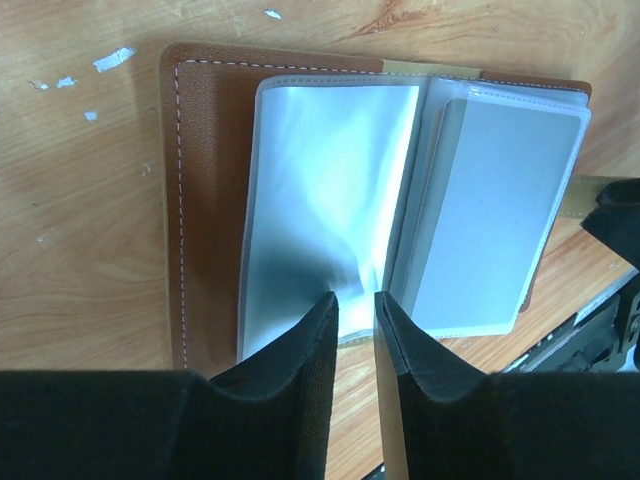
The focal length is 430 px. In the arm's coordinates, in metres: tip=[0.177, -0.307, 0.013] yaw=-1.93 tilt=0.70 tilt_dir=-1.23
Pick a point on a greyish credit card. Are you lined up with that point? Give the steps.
Greyish credit card: at (493, 220)
Where the gripper would land if lowered straight down: (350, 296)
Error right in the picture ≈ 0.050 m
Error up in the picture ≈ 0.023 m
Picture right, in the arm's axes = (cos(yaw), sin(yaw)) = (cos(-1.93), sin(-1.93)) = (-0.352, -0.936)
Picture up, in the arm's axes = (-sin(yaw), cos(yaw)) = (0.936, -0.352)
Move = error right × picture right + error up × picture up = 0.050 × (-0.352, -0.936) + 0.023 × (0.936, -0.352) = (0.004, -0.055) m
Goal = tip + move = (0.177, -0.307) + (0.004, -0.055) = (0.181, -0.362) m
Length of the move = √(0.004² + (-0.055)²) = 0.055 m
Lined up (within 0.02 m)? 0.055 ≥ 0.02, so no
